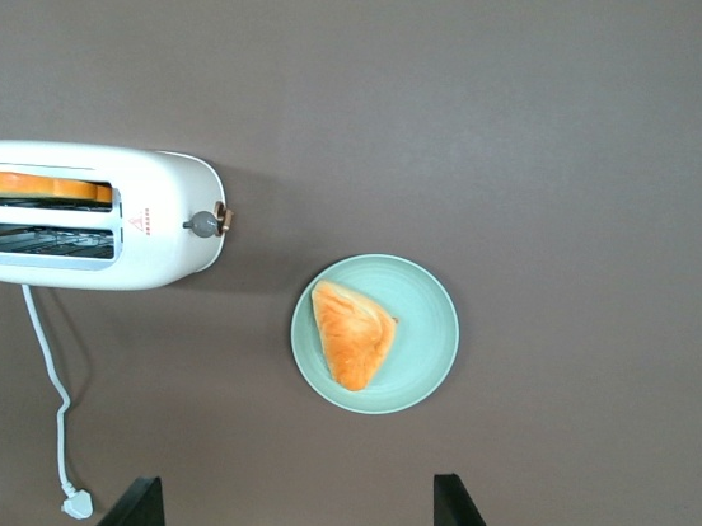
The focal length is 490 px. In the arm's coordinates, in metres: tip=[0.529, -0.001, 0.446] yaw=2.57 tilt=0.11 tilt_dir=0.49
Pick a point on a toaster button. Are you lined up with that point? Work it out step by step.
Toaster button: pixel (197, 224)
Spot straight below the gripper: (346, 268)
Offset right in the picture ≈ -0.128 m
Offset up in the picture ≈ 0.063 m
Picture right, in the arm's axes = (cos(yaw), sin(yaw)) = (cos(2.57), sin(2.57)) = (-0.841, 0.541)
Picture up, in the arm's axes = (-sin(yaw), cos(yaw)) = (-0.541, -0.841)
Move = offset right × picture right + offset up × picture up = -0.128 × (-0.841, 0.541) + 0.063 × (-0.541, -0.841) = (0.074, -0.122) m
Goal = tip + move = (0.529, -0.001) + (0.074, -0.122) = (0.603, -0.123) m
Distance to move = √(0.074² + (-0.122)²) = 0.143 m
Lined up (within 0.02 m)? 0.143 ≥ 0.02, so no
